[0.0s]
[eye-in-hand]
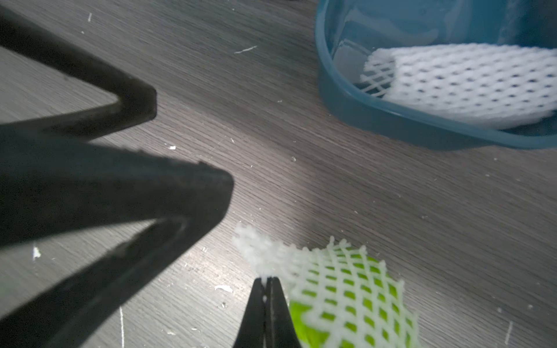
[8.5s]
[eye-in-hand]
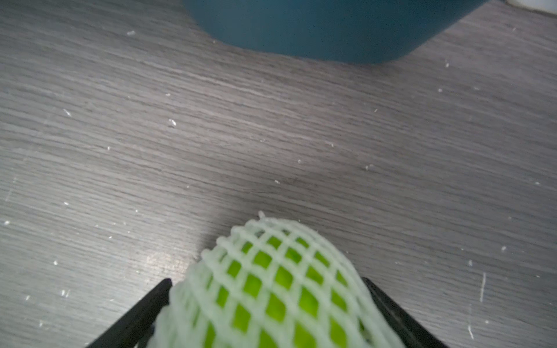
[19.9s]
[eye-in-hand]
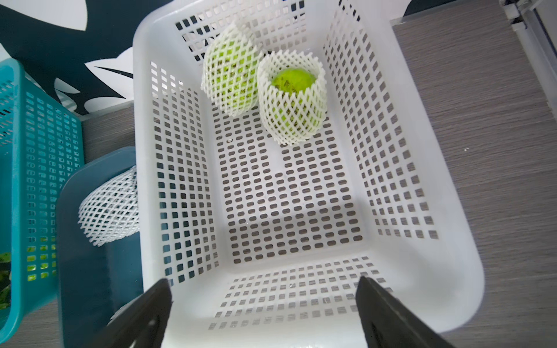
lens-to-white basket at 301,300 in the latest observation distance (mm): 177
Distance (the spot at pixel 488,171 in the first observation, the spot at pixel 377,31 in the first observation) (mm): 142
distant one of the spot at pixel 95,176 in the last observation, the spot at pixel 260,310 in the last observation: spot at pixel 95,176 in the last observation
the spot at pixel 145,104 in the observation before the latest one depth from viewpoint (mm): 111
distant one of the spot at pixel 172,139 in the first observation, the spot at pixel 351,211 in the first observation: spot at pixel 172,139 in the first observation
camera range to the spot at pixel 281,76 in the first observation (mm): 185
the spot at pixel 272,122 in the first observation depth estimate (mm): 182
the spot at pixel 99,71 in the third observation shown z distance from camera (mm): 316
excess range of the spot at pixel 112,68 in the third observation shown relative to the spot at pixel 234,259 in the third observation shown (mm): 51
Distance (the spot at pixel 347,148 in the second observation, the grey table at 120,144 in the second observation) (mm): 129
